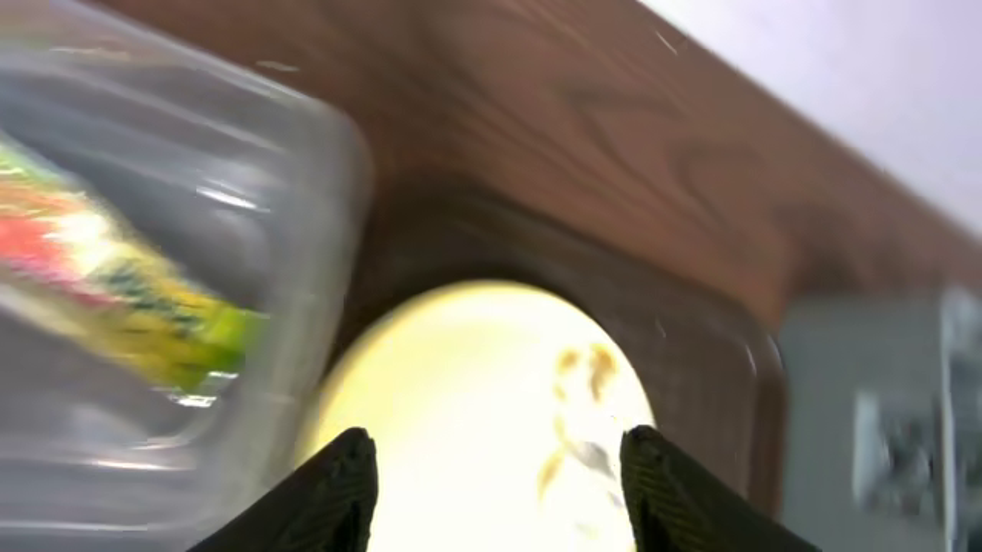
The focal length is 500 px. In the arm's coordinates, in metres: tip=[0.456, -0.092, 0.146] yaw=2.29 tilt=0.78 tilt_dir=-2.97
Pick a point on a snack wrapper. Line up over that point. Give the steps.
Snack wrapper: at (132, 292)
Spot straight below the gripper: (348, 405)
Offset right in the image ≈ -0.081 m
Offset up in the image ≈ 0.041 m
Image right, in the arm's axes = (cos(yaw), sin(yaw)) = (cos(2.29), sin(2.29)) = (-0.659, 0.752)
Image up, in the arm's axes = (-sin(yaw), cos(yaw)) = (-0.752, -0.659)
Move = offset right × image right + offset up × image up = -0.081 × (-0.659, 0.752) + 0.041 × (-0.752, -0.659) = (0.023, -0.088) m
Target = tip + move = (0.456, -0.092) + (0.023, -0.088) = (0.479, -0.180) m
Length of the move = √(0.023² + (-0.088)²) = 0.091 m
Lined up before moving (within 0.02 m)? 0.091 ≥ 0.02, so no
